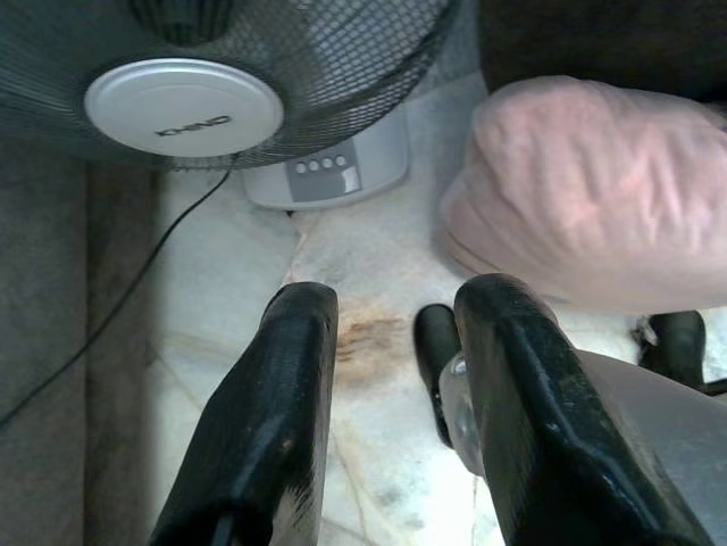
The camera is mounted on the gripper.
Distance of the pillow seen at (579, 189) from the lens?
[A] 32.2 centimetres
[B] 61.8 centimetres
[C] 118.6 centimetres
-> [A] 32.2 centimetres
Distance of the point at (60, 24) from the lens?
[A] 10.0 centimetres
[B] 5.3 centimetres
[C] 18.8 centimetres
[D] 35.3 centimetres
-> [C] 18.8 centimetres
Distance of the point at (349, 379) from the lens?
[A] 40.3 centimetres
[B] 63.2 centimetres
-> [B] 63.2 centimetres
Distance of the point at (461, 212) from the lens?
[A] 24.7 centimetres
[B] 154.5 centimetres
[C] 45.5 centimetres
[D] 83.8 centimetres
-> [C] 45.5 centimetres
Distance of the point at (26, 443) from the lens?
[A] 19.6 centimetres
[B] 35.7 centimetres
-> [B] 35.7 centimetres
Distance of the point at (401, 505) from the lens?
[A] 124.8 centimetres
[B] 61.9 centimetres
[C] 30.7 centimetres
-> [B] 61.9 centimetres
